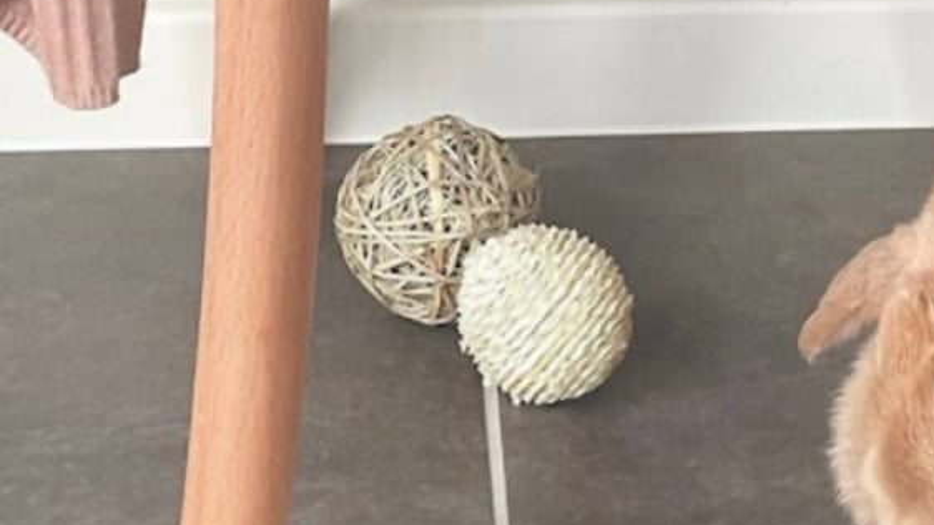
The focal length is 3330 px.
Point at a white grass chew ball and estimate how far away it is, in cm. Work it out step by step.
Position in the image: (544, 313)
Endpoints: (487, 241), (599, 386)
Span in the image = √((599 − 487)² + (386 − 241)²) = 183 px
True span ≈ 8.3 cm
Distance from the camera = focal length × true span / span in the image = 3330 × 8.3 / 183 = 151.0 cm
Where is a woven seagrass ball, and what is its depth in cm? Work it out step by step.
Position in the image: (429, 211)
Endpoints: (364, 286), (496, 135)
Span in the image = √((496 − 364)² + (286 − 135)²) = 201 px
True span ≈ 9.4 cm
Distance from the camera = focal length × true span / span in the image = 3330 × 9.4 / 201 = 155.7 cm
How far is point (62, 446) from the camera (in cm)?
148.1
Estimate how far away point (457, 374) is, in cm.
156.6
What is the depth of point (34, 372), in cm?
154.2
